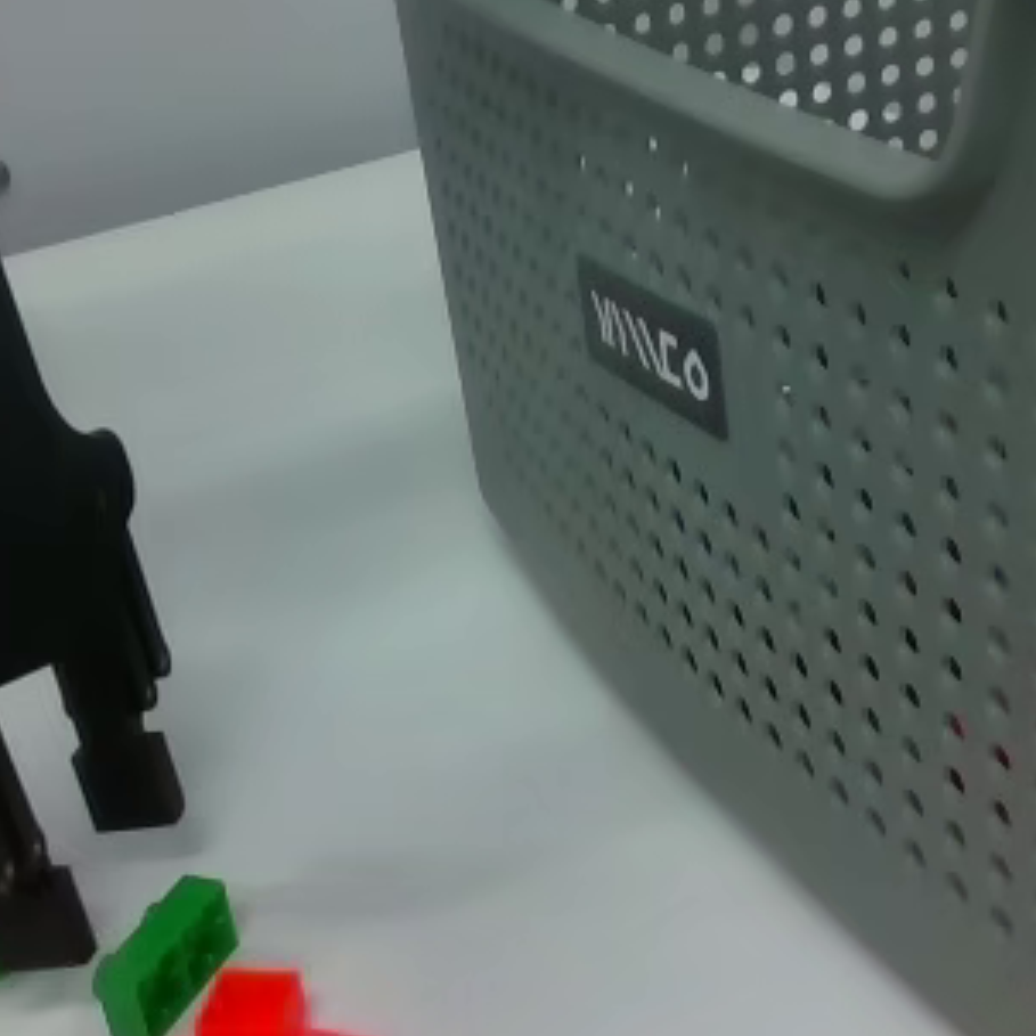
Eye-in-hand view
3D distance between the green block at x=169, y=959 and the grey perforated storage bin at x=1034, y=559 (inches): 7.3
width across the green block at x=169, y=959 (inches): 0.7
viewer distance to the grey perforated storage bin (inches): 11.1
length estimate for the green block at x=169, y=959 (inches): 1.3
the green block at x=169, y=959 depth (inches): 15.3
